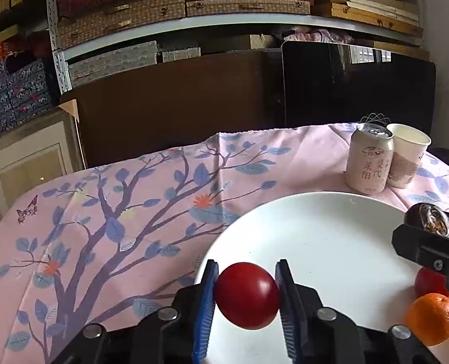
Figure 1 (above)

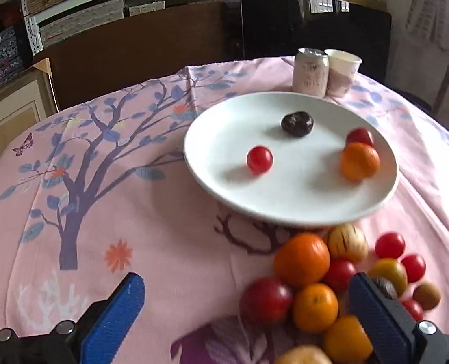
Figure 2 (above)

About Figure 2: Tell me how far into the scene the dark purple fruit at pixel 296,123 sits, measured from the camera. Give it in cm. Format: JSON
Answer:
{"result_cm": 32.3}
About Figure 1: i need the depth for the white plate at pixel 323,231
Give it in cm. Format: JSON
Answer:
{"result_cm": 25.5}
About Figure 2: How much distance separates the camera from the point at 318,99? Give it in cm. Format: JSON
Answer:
{"result_cm": 36.0}
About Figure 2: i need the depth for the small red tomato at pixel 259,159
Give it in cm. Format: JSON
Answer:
{"result_cm": 26.5}
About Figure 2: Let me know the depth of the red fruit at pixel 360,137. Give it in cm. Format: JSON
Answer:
{"result_cm": 27.1}
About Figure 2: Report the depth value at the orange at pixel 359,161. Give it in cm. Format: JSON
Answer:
{"result_cm": 23.9}
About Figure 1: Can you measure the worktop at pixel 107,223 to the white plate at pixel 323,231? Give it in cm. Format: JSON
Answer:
{"result_cm": 27.9}
